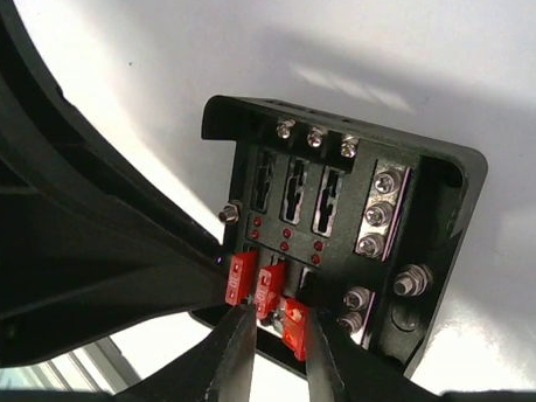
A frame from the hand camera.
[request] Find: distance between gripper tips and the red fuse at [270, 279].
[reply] Around 14 mm to the red fuse at [270, 279].
